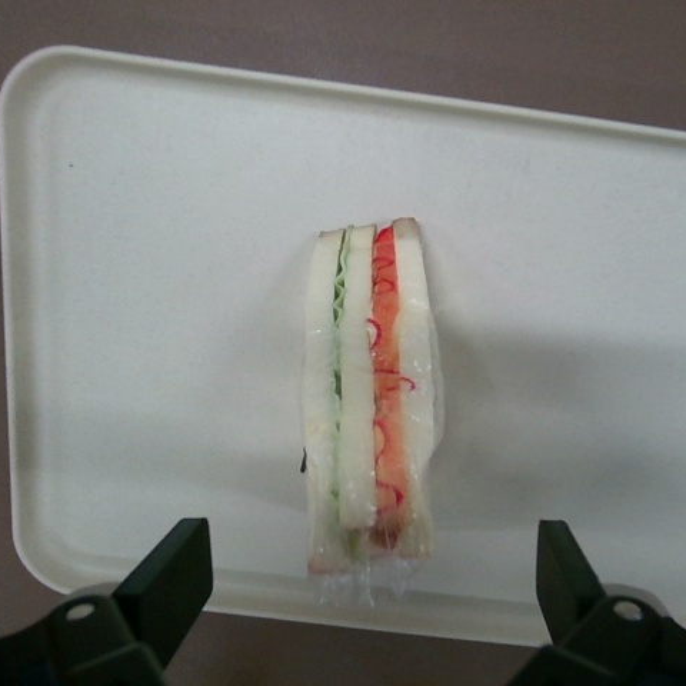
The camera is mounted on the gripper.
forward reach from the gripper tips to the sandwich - 4.0 centimetres.
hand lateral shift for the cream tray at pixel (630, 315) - Right: 11.4 centimetres.
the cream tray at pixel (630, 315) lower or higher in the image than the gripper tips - Higher.
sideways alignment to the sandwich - Left: 0.6 centimetres.
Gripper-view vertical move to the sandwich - Up.
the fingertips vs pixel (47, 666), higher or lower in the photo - Higher.
